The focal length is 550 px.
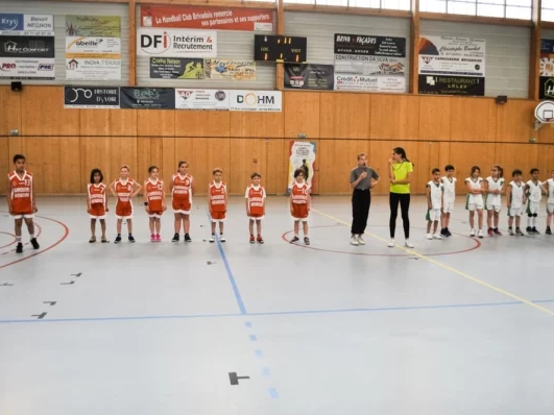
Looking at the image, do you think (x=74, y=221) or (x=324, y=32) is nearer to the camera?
(x=74, y=221)

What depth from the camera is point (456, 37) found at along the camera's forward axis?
2413cm

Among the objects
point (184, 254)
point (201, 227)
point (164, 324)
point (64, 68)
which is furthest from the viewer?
point (64, 68)

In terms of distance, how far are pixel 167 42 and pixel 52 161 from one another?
6.59m

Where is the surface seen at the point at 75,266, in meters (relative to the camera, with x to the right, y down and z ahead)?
(-3.08, 0.90, 8.36)

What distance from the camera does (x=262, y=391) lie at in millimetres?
3861

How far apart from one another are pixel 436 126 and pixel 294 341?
21.0 m

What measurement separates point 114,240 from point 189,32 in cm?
1355

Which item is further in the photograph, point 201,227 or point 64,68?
point 64,68

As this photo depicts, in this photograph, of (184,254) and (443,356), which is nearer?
(443,356)

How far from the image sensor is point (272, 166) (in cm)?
2320

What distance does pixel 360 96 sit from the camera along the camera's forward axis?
23488mm

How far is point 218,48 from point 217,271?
53.1ft

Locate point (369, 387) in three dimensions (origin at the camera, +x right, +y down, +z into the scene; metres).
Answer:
(0.67, 1.30, 3.94)

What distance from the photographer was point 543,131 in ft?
82.6

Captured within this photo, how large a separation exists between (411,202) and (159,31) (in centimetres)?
1205

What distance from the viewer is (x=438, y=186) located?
11.4m

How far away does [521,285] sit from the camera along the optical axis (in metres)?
7.21

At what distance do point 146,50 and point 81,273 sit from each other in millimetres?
15964

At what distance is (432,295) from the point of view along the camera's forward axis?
21.8 feet

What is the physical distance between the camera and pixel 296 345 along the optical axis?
4.83 meters

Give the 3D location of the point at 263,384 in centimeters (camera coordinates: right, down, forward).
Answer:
(-10, 129, 398)

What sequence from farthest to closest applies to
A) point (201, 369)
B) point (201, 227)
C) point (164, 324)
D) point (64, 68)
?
point (64, 68), point (201, 227), point (164, 324), point (201, 369)
